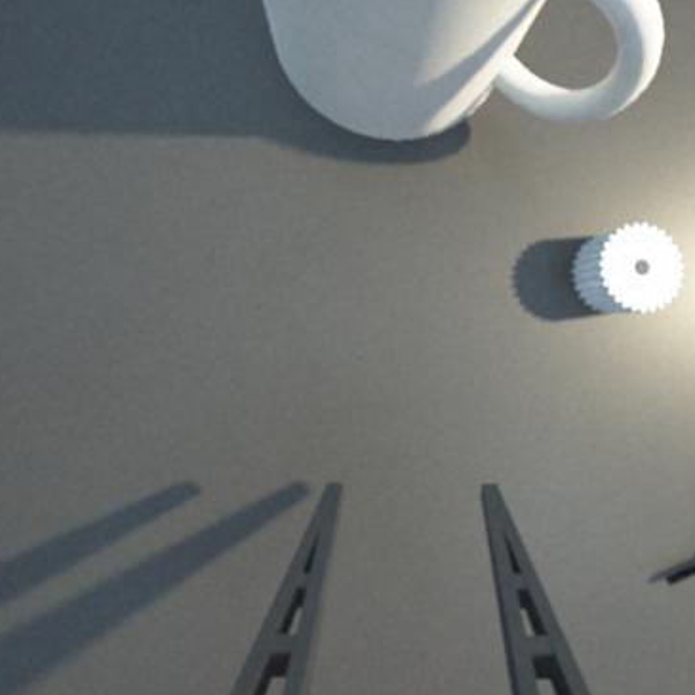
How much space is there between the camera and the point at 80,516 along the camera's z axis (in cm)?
17.2

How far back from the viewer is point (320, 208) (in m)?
0.167

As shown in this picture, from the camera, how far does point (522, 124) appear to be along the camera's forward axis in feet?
0.539

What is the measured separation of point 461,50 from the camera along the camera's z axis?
11.0 cm

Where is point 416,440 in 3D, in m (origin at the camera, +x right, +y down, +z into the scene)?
(0.026, 0.032, 0.170)

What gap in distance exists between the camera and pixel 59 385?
170mm

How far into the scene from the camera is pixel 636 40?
95mm

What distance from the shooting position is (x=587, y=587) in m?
0.171

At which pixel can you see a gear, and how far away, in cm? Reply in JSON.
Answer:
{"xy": [615, 277], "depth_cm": 14.6}

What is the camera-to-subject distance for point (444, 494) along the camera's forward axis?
17.0 centimetres
